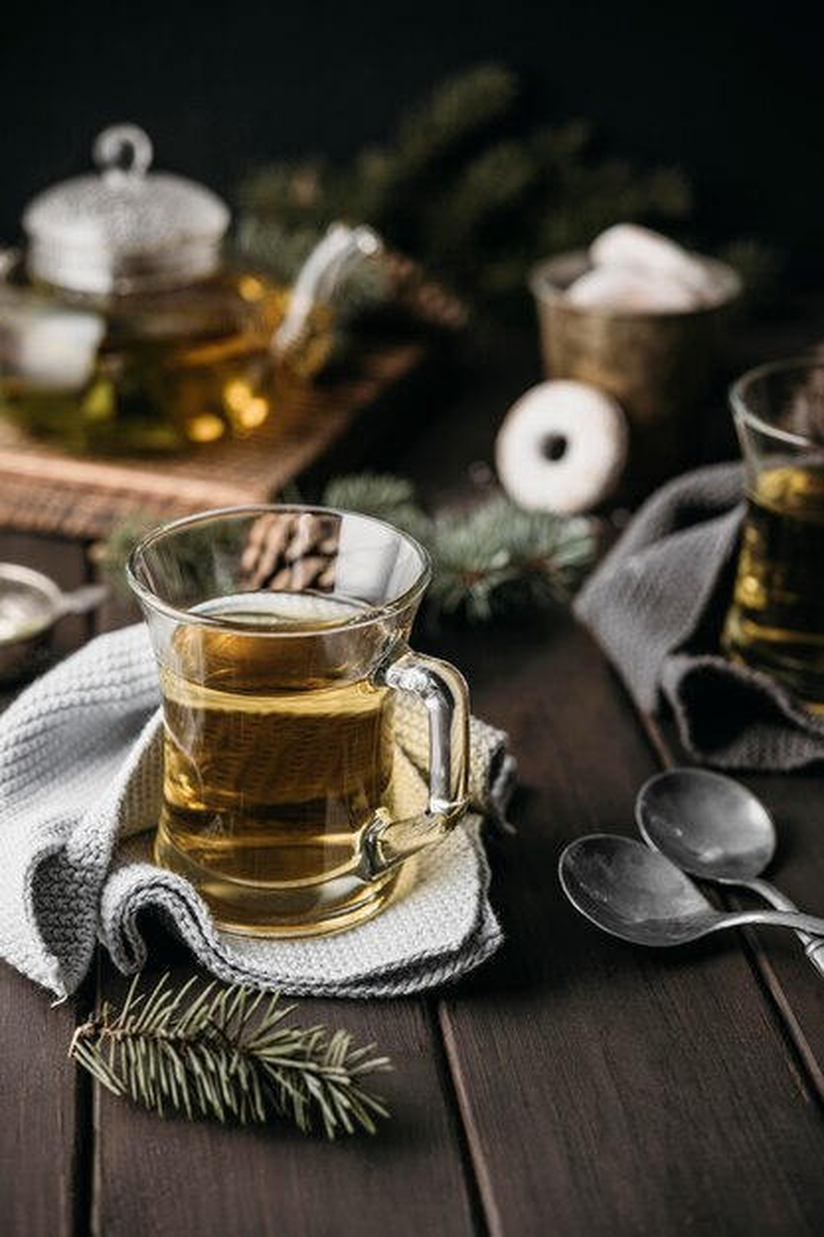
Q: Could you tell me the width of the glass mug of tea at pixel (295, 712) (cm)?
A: About 8.6 centimeters.
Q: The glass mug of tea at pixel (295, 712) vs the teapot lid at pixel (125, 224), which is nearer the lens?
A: Should be the glass mug of tea.
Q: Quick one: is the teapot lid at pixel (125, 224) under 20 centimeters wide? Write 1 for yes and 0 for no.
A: 1
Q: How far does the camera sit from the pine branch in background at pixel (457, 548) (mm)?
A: 893 millimeters, roughly.
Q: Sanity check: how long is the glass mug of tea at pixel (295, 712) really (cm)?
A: It's about 12.3 centimeters long.
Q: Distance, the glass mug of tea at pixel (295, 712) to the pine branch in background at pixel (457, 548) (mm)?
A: Straight line: 206 millimeters.
